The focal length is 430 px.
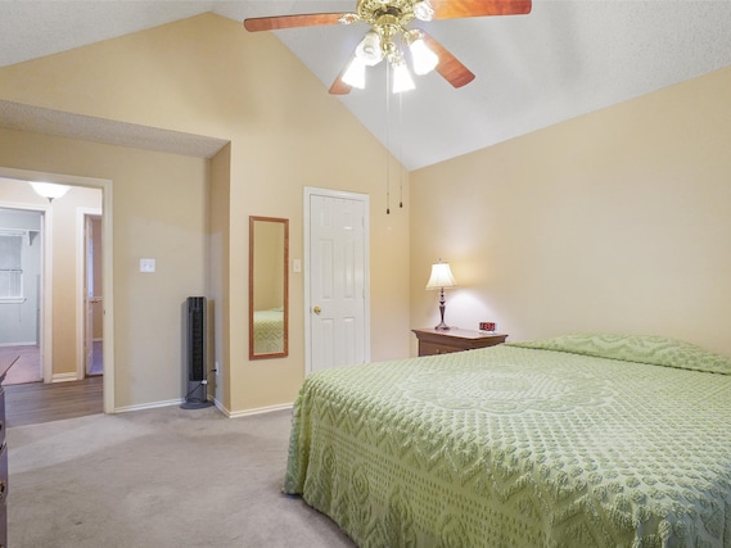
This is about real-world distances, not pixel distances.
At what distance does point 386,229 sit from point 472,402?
311 centimetres

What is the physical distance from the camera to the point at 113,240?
3733 millimetres

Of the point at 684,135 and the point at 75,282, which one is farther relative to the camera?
the point at 75,282

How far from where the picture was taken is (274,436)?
10.2 feet

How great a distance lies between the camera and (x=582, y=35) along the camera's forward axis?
2.59 meters

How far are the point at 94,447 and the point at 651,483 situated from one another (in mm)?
3271

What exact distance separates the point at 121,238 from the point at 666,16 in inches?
163

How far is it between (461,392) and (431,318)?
8.84 feet

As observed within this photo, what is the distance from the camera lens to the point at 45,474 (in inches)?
101

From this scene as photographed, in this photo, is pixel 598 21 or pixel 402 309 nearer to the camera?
pixel 598 21

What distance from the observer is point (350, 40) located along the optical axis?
11.8 feet

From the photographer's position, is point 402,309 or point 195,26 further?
point 402,309

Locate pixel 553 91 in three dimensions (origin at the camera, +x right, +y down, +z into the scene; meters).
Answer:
(1.33, -1.29, 3.01)

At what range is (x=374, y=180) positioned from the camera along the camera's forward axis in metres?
4.48

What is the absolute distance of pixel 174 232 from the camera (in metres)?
4.00

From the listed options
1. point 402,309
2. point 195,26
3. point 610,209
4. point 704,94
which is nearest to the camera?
point 704,94

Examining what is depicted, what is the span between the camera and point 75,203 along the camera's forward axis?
4.99 m

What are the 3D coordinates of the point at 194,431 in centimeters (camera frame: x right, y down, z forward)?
(-126, 117, 326)

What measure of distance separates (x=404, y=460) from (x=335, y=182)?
3156 millimetres

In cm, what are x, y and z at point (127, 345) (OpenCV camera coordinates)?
(-204, 62, 380)

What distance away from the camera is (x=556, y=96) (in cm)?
303

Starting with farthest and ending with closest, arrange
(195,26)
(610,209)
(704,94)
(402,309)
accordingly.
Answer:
1. (402,309)
2. (195,26)
3. (610,209)
4. (704,94)

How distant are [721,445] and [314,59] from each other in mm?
3951
